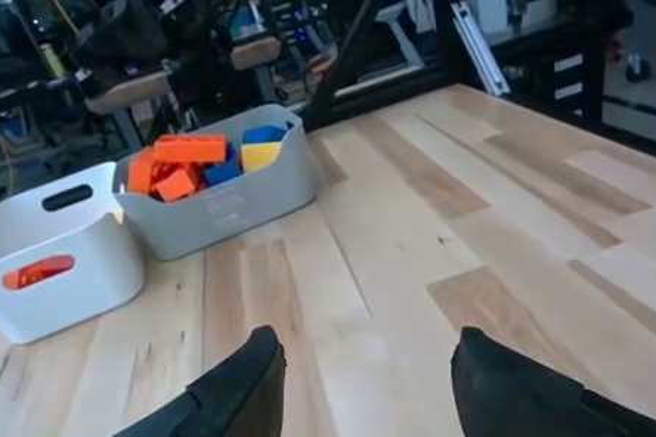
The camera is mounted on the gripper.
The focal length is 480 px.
The left/right gap between the gripper fingers and the blue block at (220, 171) measures 11.0 cm to the left.
The forward distance from the fingertips along the gripper's pointing direction to the blue block at (220, 171) is 37.1 cm.
